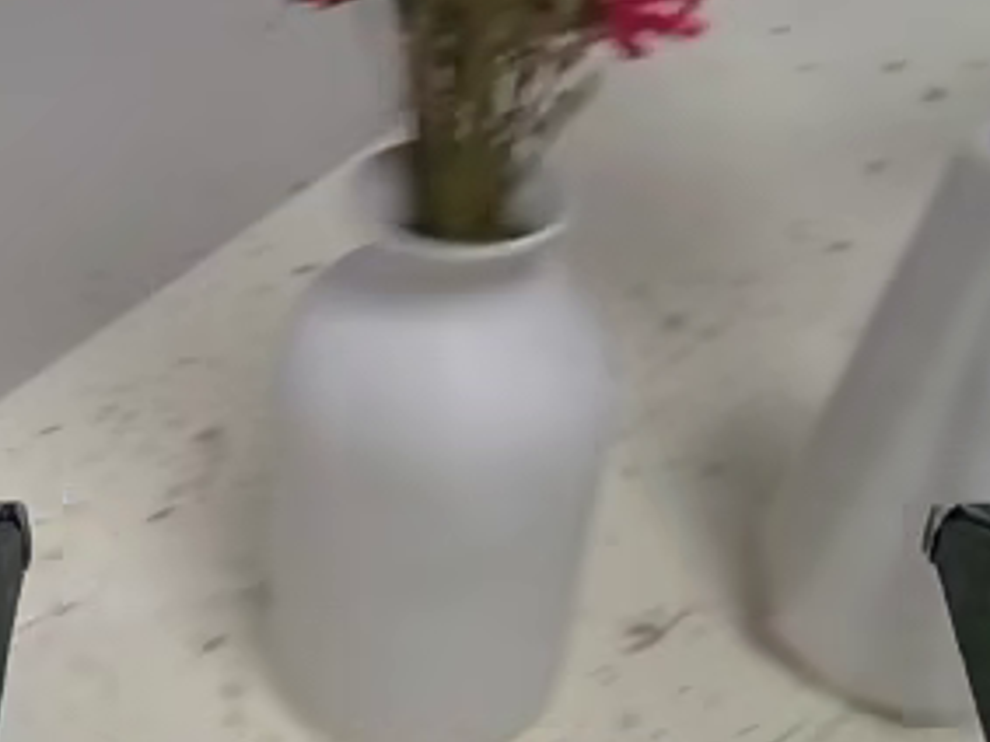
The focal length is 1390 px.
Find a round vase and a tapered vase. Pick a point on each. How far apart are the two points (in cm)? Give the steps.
Round vase: pixel (432, 488), depth ~ 29.1 cm
Tapered vase: pixel (981, 414), depth ~ 30.6 cm
Gap across the image ~ 12.4 cm
Depth gap = 30.6 - 29.1 = 1.5 cm
Distance = sqrt(gap across the image**2 + depth gap**2) = sqrt(12.4**2 + 1.5**2) = 12.5 cm
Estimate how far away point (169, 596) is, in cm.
35.3
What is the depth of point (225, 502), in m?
0.376
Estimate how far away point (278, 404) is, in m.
0.302
